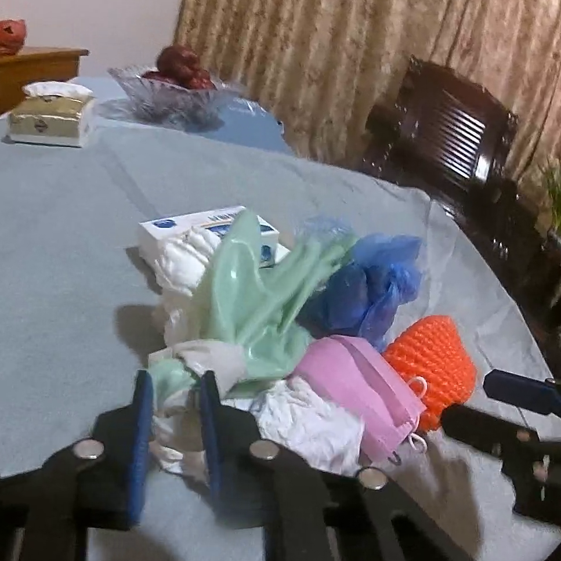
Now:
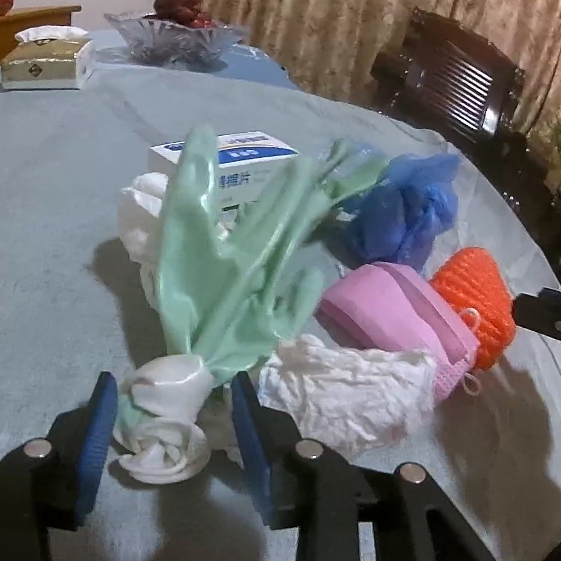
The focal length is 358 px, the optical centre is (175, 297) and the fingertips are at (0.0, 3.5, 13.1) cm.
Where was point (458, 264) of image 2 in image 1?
[412, 335]
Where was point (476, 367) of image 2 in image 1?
[421, 429]
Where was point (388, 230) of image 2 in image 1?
[350, 306]
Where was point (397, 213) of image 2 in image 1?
[359, 291]
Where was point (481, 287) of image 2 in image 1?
[434, 355]
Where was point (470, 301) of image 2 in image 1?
[420, 370]
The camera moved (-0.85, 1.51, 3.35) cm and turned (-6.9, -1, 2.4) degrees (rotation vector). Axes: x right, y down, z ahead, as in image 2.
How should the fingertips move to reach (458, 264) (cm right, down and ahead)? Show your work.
Match in image 1: (412, 335)
Lens distortion: too large to triangulate
Depth by eye ≈ 16.8 cm
Right of the camera ≈ 17.4 cm
Down from the camera ≈ -2.0 cm
From the fingertips = (right, down, depth) − fingertips = (17.4, -2.0, 16.8) − (0.0, 3.5, 13.1) = (17.4, -5.5, 3.7) cm
Between the fingers? no
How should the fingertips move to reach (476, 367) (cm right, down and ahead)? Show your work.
Match in image 1: (421, 429)
Lens distortion: too large to triangulate
Depth by eye ≈ 14.8 cm
Right of the camera ≈ 17.3 cm
Down from the camera ≈ 4.1 cm
From the fingertips = (right, down, depth) − fingertips = (17.3, 4.1, 14.8) − (0.0, 3.5, 13.1) = (17.3, 0.6, 1.7) cm
Between the fingers? no
